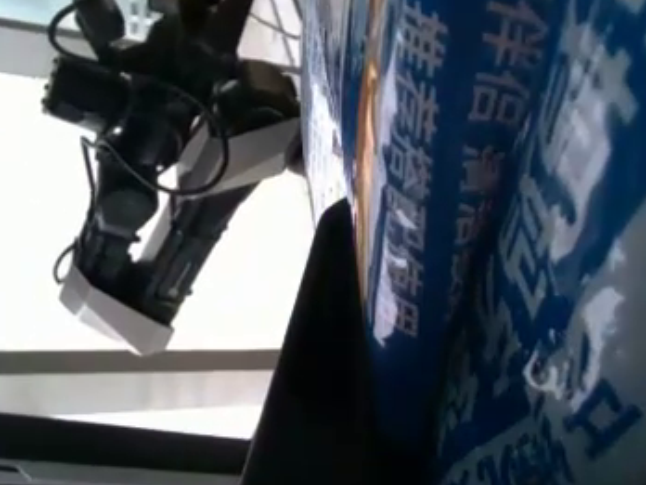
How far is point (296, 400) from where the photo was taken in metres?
0.080

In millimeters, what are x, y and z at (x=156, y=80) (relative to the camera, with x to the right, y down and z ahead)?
(-139, -136, 517)

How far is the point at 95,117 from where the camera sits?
513mm

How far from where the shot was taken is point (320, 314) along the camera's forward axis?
88 mm

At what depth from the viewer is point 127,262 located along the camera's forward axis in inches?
24.46

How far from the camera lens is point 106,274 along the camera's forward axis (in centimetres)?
62.1

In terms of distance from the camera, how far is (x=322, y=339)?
0.281 ft

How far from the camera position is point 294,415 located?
7.9cm

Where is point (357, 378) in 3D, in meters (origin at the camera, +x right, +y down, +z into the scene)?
(0.005, 0.018, 0.082)

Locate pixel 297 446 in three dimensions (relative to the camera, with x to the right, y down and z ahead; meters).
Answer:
(-0.003, 0.026, 0.076)

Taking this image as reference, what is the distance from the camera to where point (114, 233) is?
1.930 ft

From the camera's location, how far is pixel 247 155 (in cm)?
54.7
